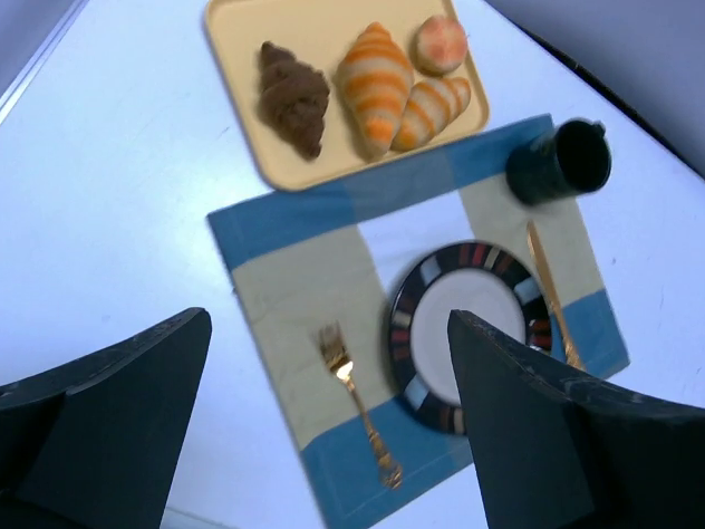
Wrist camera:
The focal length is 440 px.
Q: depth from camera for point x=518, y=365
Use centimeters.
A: 9.7 cm
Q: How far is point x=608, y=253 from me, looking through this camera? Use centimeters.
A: 62.7 cm
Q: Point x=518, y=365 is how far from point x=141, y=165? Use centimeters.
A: 41.9 cm
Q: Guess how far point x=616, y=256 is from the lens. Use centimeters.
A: 63.2 cm
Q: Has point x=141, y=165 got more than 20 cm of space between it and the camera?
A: Yes
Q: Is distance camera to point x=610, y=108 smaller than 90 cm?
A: Yes
